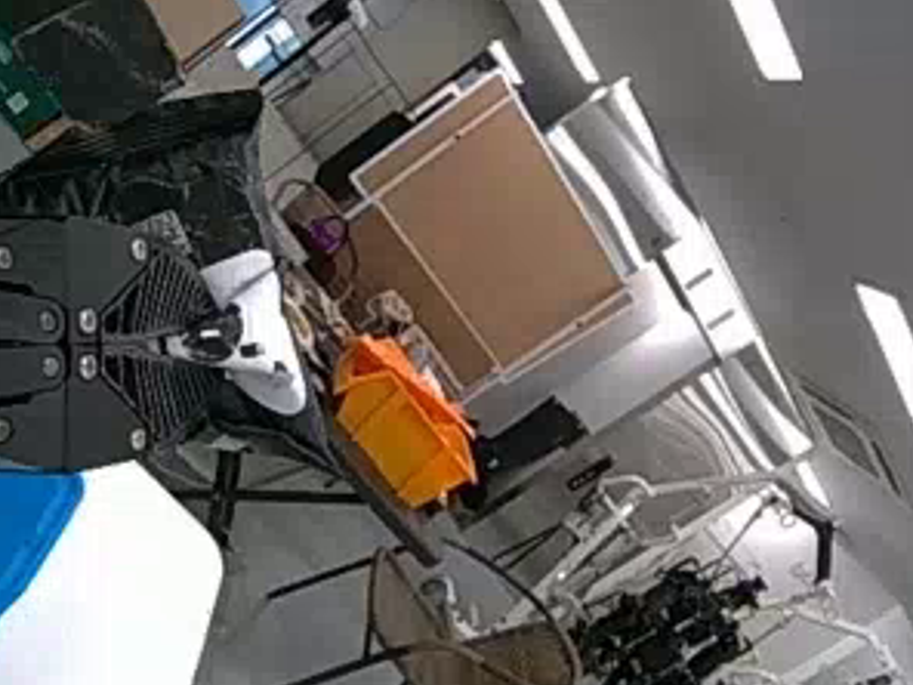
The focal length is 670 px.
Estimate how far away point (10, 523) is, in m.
0.435
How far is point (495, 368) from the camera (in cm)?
380.7
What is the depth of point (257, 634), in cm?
205.5
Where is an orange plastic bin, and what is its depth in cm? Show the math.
Location: (408, 427)
Edge pixels: (347, 353), (454, 485)
Size in the image = √((454 − 347)² + (485 − 353)²) = 170 px
Physical size ≈ 35.9 cm
Distance = focal length × physical size ÷ size in the image = 670 × 35.9 ÷ 170 = 141.5 cm
